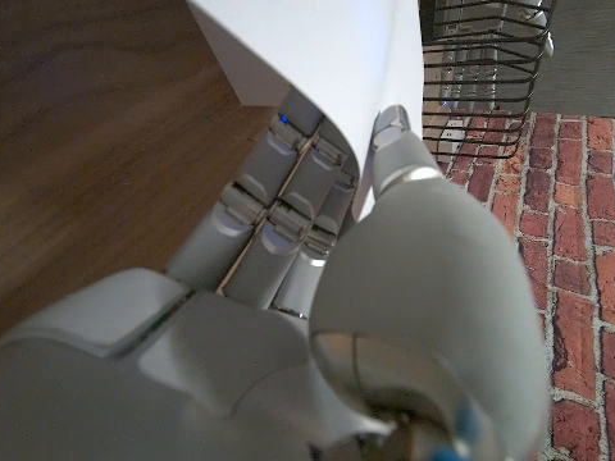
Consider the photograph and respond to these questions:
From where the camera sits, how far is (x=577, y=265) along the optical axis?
562 millimetres

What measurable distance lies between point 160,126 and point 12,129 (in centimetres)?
7.1

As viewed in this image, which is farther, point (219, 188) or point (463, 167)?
point (463, 167)

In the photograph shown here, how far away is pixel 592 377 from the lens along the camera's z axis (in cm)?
43.1

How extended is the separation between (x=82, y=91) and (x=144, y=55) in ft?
0.136

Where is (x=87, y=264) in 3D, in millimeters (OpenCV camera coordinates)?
(-129, 19, 177)

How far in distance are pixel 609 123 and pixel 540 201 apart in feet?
1.366

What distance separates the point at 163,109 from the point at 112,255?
9.3 cm

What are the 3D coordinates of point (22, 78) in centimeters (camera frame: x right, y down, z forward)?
(-13.3, -6.5, 14.5)

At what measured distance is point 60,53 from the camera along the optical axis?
154 millimetres

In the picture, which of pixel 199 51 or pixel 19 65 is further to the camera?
pixel 199 51

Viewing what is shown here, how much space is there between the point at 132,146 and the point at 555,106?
2195mm

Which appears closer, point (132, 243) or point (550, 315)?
point (132, 243)

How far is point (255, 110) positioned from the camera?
0.258 metres

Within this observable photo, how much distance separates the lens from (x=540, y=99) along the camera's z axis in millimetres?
1630

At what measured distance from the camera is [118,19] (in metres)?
0.170

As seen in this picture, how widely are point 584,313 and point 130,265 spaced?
705mm

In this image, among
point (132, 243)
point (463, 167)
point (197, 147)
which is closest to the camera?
point (132, 243)

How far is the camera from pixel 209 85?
0.219 m

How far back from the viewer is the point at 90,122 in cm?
16.8

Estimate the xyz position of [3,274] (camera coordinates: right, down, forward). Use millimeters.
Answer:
(-148, 20, 149)

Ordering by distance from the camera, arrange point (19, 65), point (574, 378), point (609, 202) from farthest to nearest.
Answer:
point (609, 202) → point (574, 378) → point (19, 65)

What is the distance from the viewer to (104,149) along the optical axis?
175mm
